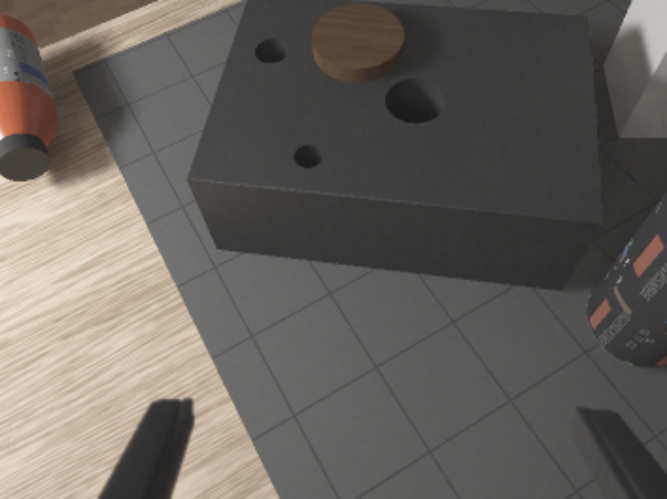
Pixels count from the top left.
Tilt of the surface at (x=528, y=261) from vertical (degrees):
0
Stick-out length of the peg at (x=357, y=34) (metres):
0.011
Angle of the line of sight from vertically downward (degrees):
28
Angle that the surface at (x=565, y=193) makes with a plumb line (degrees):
90
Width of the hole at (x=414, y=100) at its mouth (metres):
0.031
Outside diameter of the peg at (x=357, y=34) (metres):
0.051
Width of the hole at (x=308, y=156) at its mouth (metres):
0.015
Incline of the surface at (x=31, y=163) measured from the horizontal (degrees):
90
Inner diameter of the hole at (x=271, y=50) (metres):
0.020
